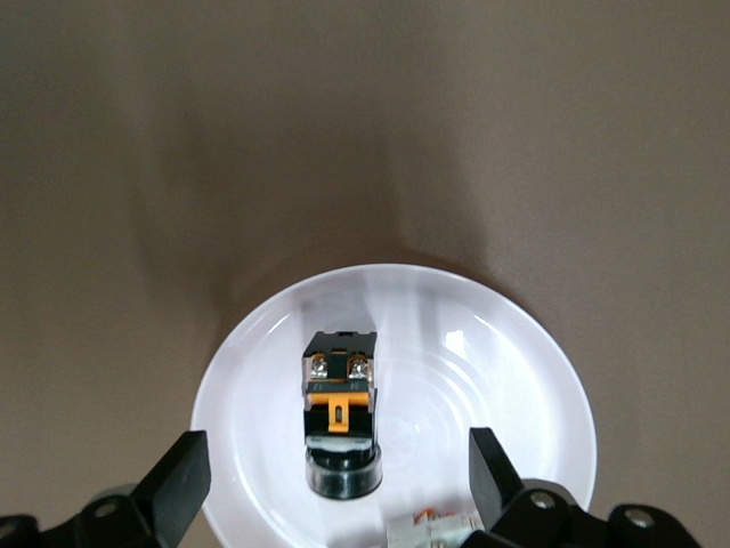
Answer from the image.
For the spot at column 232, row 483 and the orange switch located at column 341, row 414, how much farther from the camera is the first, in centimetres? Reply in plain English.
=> Around 4.0 centimeters deeper.
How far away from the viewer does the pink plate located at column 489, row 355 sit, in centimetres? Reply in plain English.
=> Roughly 20.0 centimeters.
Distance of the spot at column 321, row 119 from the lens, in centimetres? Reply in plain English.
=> The spot at column 321, row 119 sits about 19.3 centimeters away.
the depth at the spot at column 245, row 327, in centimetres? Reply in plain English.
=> Estimated at 19.5 centimeters.
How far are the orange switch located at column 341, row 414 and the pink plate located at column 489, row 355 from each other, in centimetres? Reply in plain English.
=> The distance is about 7.2 centimeters.
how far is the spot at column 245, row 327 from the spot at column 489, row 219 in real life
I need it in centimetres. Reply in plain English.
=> Looks like 11.8 centimeters.
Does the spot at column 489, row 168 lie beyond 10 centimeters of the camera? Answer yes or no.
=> yes
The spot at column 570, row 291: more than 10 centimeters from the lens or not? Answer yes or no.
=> yes
